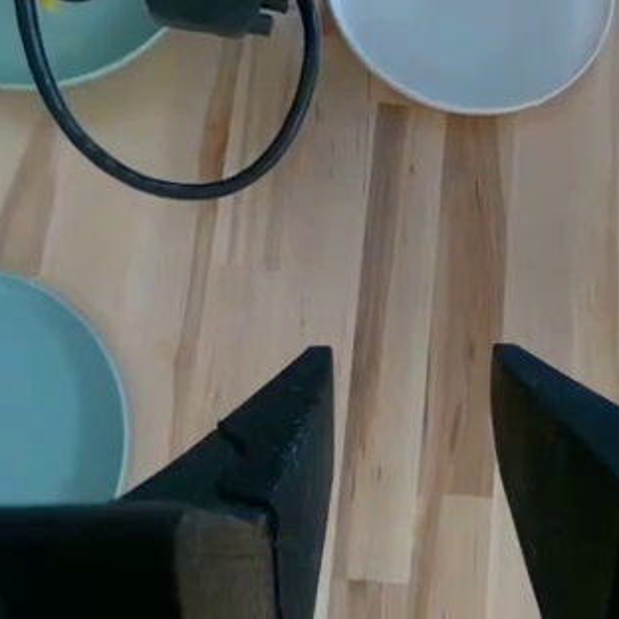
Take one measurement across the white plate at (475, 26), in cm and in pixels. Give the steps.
True size: about 18.3 cm
Opposite edges: (332, 9), (612, 9)
Size in the image = 612 - 332 = 280 px
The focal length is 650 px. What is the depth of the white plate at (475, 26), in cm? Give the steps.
Depth = focal length * true size / size in the image = 650 * 18.3 / 280 = 42.5 cm
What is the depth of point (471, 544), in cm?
36.1
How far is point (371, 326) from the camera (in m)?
0.38
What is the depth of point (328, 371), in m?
0.09
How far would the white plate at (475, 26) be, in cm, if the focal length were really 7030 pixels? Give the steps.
Depth = focal length * true size / size in the image = 7030 * 18.3 / 280 = 459.5 cm
